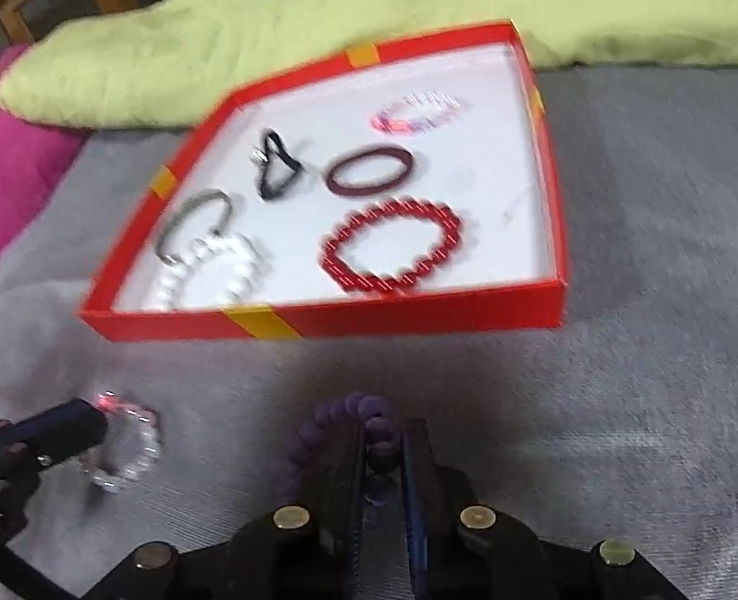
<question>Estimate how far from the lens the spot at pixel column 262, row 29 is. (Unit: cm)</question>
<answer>38.0</answer>
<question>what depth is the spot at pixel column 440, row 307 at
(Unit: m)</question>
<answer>0.165</answer>
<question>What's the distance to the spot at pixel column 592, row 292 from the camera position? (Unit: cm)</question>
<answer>17.1</answer>
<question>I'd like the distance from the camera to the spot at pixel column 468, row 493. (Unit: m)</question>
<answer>0.088</answer>
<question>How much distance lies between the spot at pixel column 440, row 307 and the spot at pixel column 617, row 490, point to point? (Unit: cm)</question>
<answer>9.1</answer>
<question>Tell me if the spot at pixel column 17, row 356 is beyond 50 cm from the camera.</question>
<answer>No.</answer>
